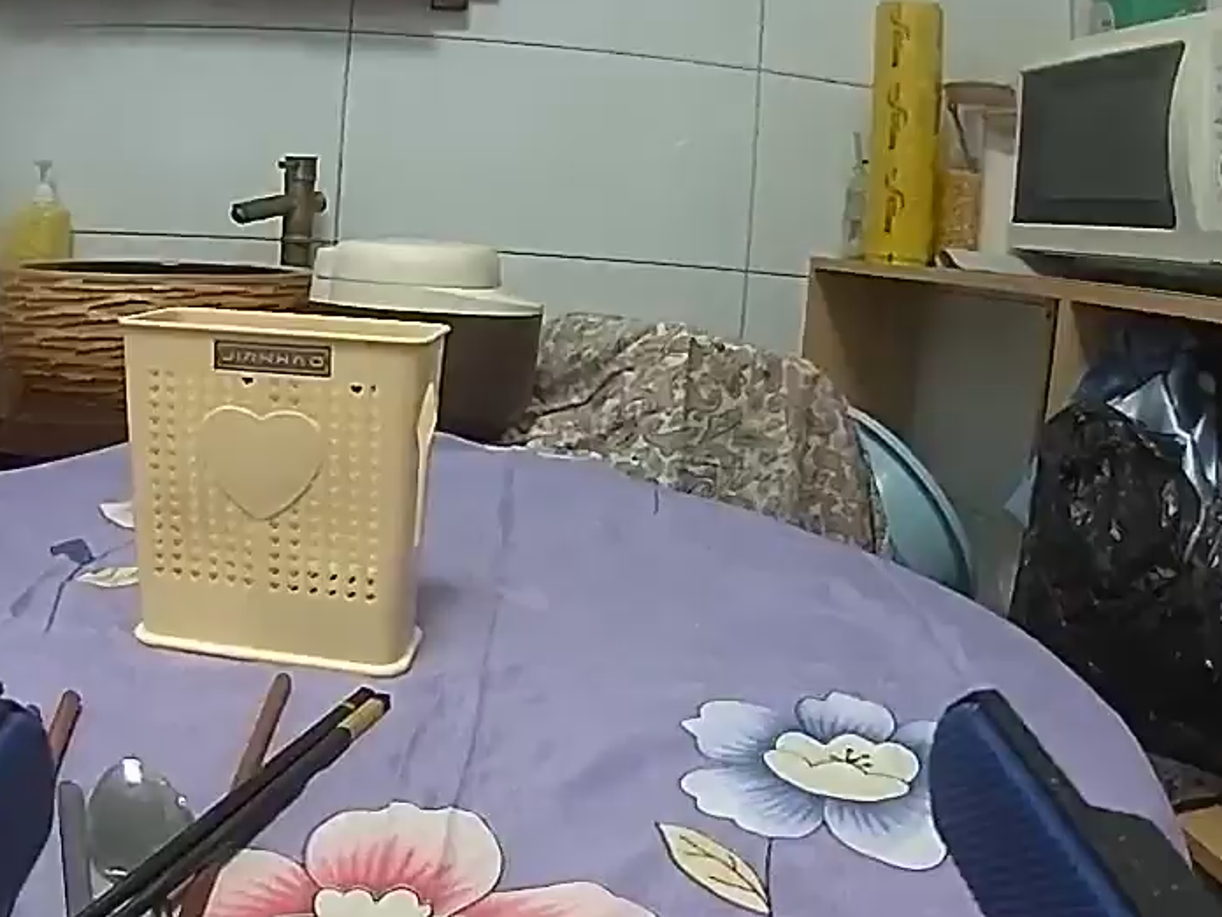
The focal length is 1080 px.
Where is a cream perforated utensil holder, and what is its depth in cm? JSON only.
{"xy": [280, 438], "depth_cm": 45.7}
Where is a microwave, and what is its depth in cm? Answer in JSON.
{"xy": [1138, 129], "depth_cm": 90.9}
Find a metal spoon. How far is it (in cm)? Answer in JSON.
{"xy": [134, 810], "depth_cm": 31.9}
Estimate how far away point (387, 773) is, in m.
0.387
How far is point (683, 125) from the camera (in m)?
1.493
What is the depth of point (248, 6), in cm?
140.9
